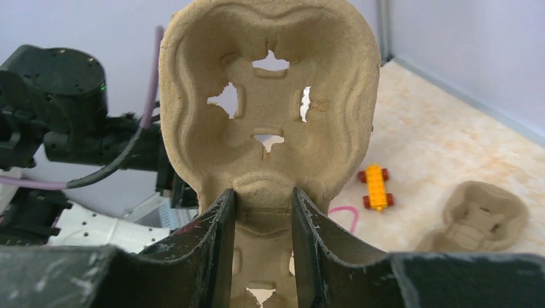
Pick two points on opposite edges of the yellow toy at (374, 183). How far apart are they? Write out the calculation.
True span ≈ 11.0 cm
Opposite edges: (371, 164), (380, 211)
Span in pixels = √((380 - 371)² + (211 - 164)²) = 48 px
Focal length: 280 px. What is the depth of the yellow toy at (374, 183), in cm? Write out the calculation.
Distance from the camera = focal length × true span / span in pixels = 280 × 11.0 / 48 = 64.2 cm
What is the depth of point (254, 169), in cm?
15.5
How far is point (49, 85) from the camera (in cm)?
21.7
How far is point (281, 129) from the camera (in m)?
0.18
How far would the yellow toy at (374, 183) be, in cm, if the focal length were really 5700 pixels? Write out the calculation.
Distance from the camera = focal length × true span / span in pixels = 5700 × 11.0 / 48 = 1306.2 cm
